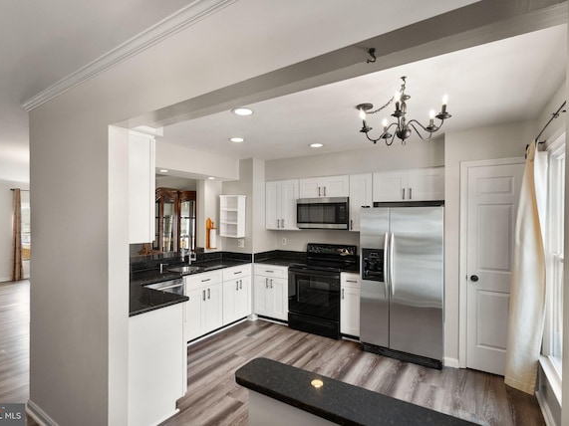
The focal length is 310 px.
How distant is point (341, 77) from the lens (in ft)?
3.96

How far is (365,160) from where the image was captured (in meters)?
4.08

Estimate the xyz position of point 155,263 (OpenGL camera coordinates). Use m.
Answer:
(-1.74, -0.68, -4.09)

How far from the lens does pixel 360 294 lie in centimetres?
372

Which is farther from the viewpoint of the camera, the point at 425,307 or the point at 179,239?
the point at 179,239

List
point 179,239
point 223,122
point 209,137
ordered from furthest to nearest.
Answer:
1. point 179,239
2. point 209,137
3. point 223,122

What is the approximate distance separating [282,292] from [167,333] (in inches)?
88.8

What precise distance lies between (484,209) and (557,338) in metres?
1.22

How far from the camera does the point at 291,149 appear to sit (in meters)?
4.11

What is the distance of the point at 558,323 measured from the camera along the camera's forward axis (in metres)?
2.47

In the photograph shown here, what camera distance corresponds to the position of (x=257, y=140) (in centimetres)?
361

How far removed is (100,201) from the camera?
5.92ft

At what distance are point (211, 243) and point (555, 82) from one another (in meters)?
4.22

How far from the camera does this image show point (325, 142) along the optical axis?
374 cm

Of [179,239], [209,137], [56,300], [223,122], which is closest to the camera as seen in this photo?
[56,300]

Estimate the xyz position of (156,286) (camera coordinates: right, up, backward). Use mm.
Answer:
(-1416, -810, -3359)

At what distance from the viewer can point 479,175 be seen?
314 cm

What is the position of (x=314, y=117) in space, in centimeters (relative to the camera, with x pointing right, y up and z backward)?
(27, 87, -282)

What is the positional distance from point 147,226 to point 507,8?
2138mm

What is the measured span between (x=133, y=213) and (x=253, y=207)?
8.78 feet

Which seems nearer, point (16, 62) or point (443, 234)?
point (16, 62)

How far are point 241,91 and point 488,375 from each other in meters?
3.54
